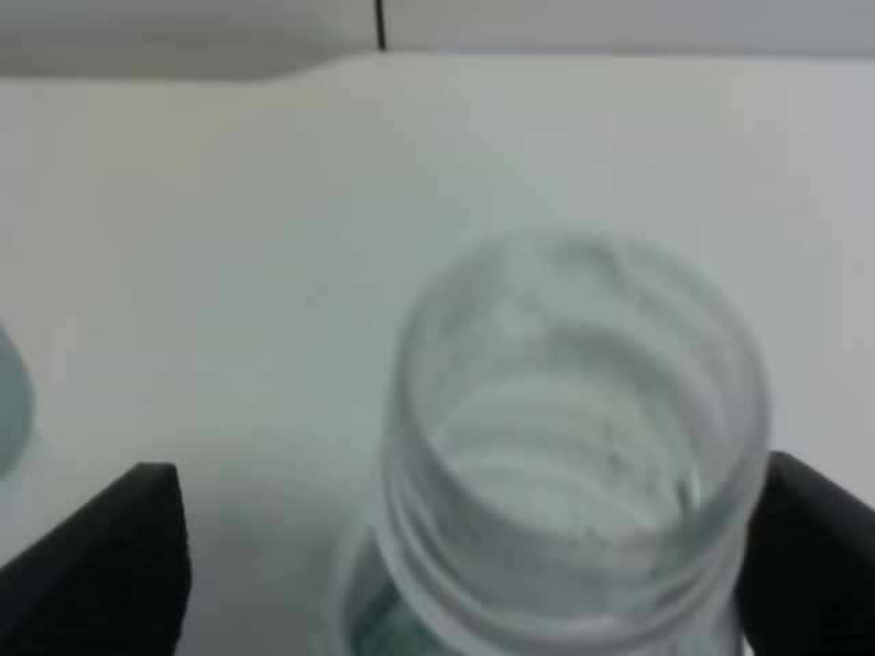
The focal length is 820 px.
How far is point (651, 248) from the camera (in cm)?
30.4
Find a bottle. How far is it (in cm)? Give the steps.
Pixel: (572, 461)
Endpoints: (384, 444), (766, 444)
Size in pixels = 766 − 384 = 382 px
Actual size ≈ 11.5 cm
Depth = focal length × actual size / size in pixels = 820 × 11.5 / 382 = 24.7 cm
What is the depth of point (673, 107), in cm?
35.8
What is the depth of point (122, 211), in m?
0.319
